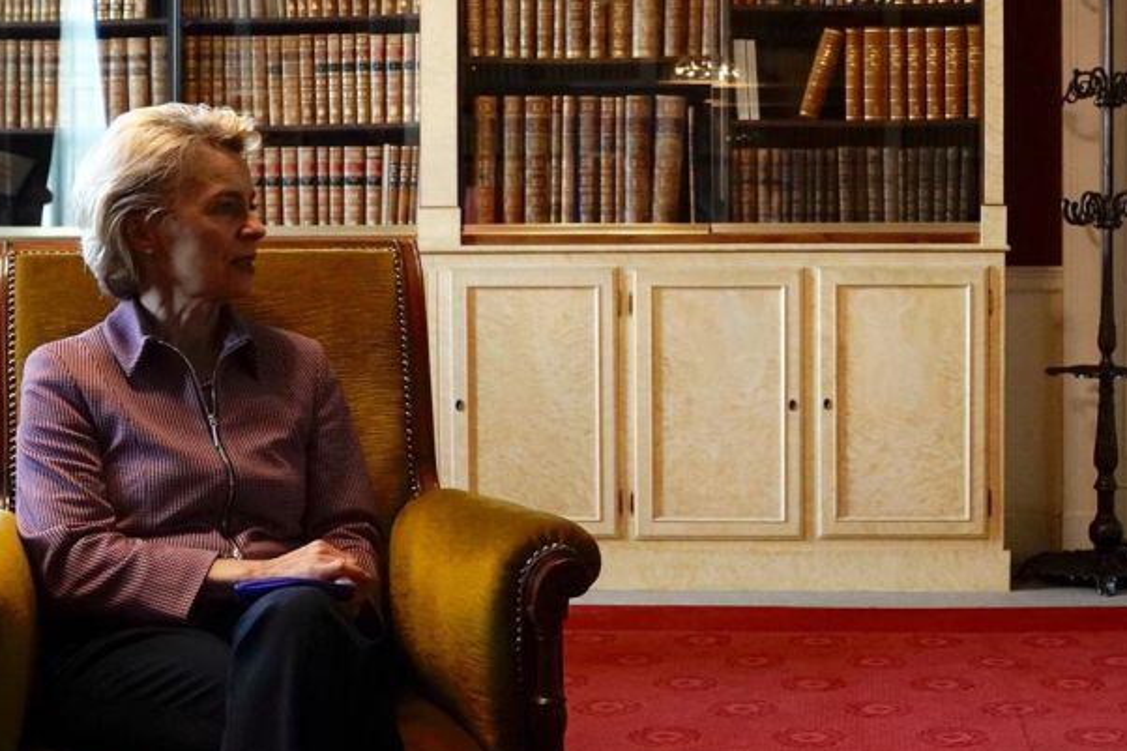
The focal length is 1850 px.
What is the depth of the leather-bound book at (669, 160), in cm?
498.4
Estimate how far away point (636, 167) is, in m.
4.988
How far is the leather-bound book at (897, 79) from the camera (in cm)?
495.7
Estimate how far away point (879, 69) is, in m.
4.961
